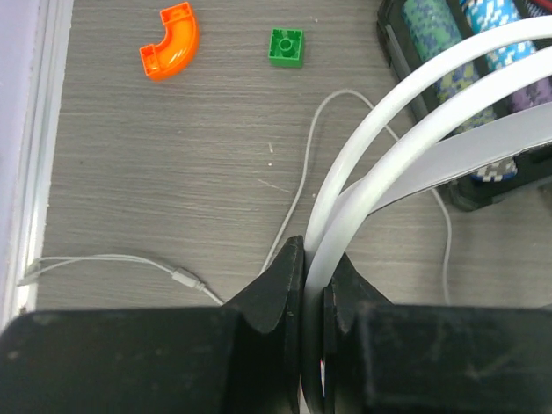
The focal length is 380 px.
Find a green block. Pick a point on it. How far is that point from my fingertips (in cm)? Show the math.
Where the fingertips would meet: pixel (311, 251), depth: about 14.9 cm
Green block: pixel (286, 44), depth: about 38.5 cm
Ahead = object depth - fingertip depth = 38.5 - 14.9 = 23.6 cm
Right of the fingertips: about -3.0 cm
Down from the fingertips: about -18.2 cm
Distance = sqrt(ahead^2 + right^2 + down^2) = sqrt(23.6^2 + (-3.0)^2 + (-18.2)^2) = 30.0 cm
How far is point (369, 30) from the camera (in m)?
0.40
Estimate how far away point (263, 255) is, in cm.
38.5
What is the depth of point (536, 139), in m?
0.12
